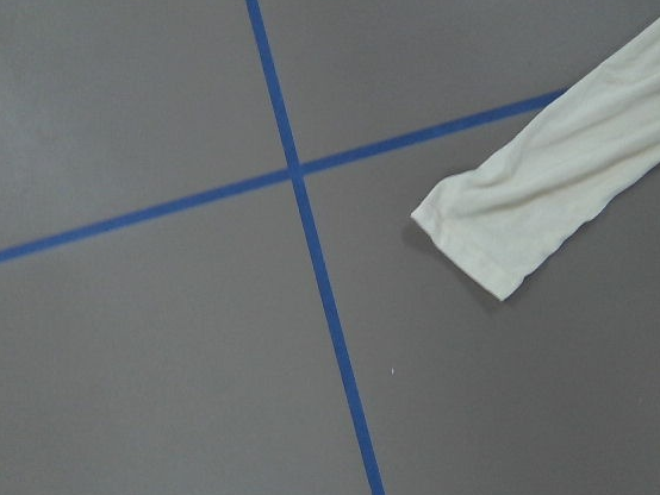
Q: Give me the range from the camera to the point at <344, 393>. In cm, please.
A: approx. 43.4 cm
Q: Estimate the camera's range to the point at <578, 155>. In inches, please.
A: approx. 17.0 in
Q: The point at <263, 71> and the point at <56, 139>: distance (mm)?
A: approx. 186 mm
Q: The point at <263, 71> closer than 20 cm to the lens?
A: no
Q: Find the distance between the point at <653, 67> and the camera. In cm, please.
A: approx. 43.5 cm
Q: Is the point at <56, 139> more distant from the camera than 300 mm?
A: yes
